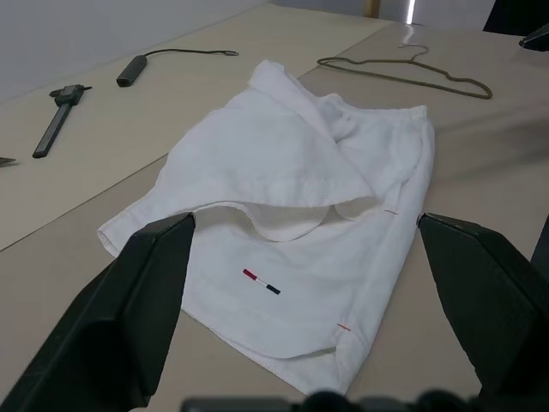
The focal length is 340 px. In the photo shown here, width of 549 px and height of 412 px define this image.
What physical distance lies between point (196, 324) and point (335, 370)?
0.338ft

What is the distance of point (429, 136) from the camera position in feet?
1.26

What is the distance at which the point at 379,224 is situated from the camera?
304 mm

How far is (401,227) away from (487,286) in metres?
0.24

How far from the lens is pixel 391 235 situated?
294mm

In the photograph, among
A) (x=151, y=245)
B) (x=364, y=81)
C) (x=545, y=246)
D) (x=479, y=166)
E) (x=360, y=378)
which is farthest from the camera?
(x=364, y=81)

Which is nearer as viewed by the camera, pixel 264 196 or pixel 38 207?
pixel 264 196

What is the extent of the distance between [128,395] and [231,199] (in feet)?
0.72

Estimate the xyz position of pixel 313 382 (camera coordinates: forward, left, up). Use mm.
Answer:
(209, -25, -110)

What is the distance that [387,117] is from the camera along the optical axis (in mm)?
413

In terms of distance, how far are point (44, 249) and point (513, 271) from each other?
361 millimetres

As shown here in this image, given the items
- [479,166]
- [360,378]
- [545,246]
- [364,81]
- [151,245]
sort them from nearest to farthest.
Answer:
[151,245] → [360,378] → [545,246] → [479,166] → [364,81]

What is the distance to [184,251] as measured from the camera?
0.306 feet

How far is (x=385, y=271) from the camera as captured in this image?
0.27 meters

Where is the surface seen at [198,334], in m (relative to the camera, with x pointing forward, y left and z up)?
(0.241, 0.053, -0.092)

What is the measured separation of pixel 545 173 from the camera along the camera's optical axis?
1.124ft

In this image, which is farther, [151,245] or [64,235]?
[64,235]

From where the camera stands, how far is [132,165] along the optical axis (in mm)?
401

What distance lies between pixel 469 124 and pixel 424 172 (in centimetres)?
14.8

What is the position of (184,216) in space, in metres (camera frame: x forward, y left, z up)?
(0.095, 0.025, -0.003)

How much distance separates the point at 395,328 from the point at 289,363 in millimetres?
76

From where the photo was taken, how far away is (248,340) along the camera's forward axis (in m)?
0.23

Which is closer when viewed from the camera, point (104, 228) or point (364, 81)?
point (104, 228)
